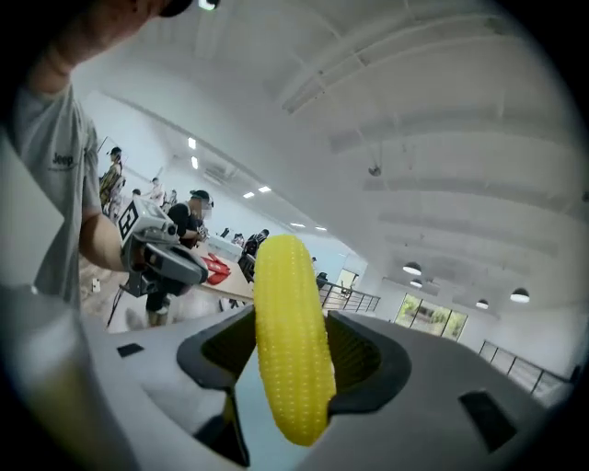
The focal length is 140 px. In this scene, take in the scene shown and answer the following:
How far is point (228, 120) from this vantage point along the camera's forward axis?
59.54 inches

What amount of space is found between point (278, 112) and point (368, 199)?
10.150 ft

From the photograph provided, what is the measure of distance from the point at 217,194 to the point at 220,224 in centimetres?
132.1

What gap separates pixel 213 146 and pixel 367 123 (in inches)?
91.92

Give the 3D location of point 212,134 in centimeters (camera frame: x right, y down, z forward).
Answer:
(-112.0, -138.6, 147.2)

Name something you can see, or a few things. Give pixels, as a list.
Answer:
- corn cob [285, 275]

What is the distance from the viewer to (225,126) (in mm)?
1526

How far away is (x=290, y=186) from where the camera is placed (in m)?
2.364

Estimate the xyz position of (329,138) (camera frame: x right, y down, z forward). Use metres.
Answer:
(0.689, -1.927, 2.348)

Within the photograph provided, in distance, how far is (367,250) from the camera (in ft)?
14.054

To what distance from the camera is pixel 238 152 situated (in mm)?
1750

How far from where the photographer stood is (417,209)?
2.808 meters

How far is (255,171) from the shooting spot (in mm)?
1975

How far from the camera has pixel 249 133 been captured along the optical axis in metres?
1.742

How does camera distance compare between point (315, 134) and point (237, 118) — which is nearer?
point (237, 118)

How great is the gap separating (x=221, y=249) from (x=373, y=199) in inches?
186.42

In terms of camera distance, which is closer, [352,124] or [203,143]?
[203,143]
